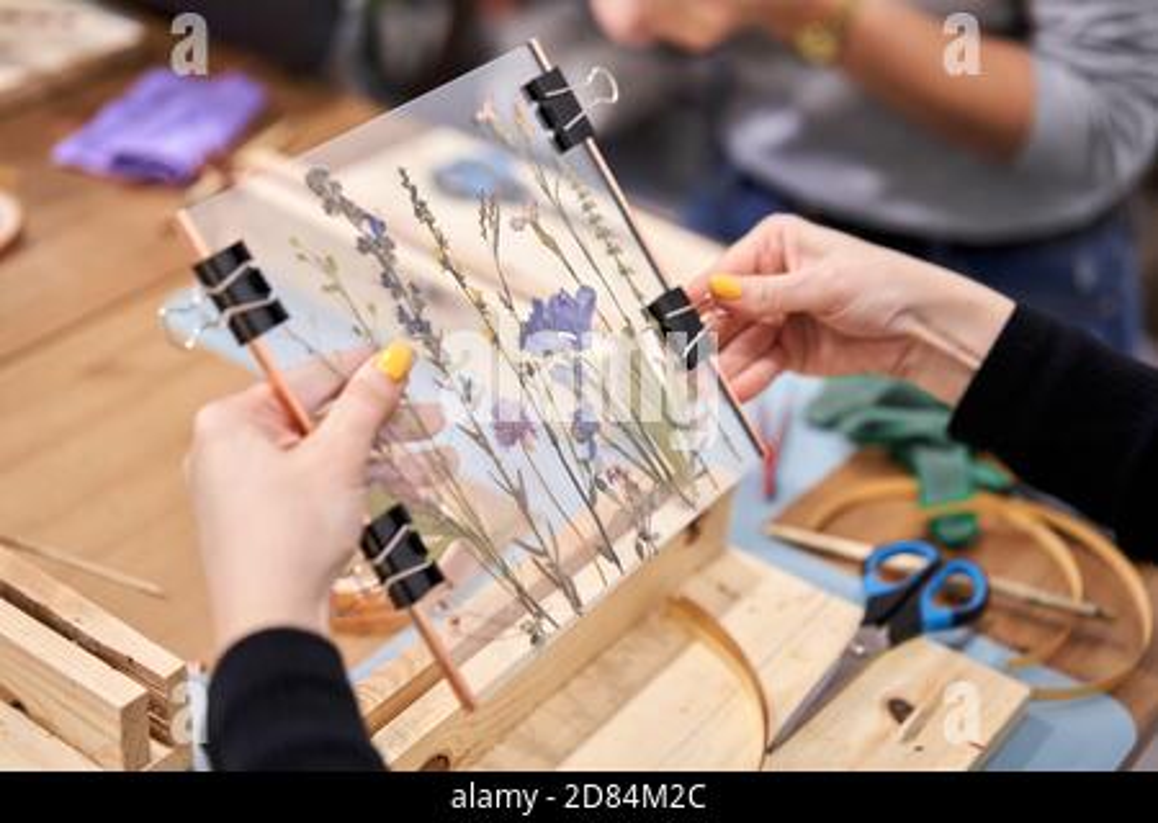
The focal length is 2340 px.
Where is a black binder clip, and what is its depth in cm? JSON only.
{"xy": [230, 299], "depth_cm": 95.6}
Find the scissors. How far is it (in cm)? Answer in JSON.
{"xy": [896, 615], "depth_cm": 114.3}
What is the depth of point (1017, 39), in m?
1.541
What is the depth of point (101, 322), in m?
1.330
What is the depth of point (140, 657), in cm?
100.9
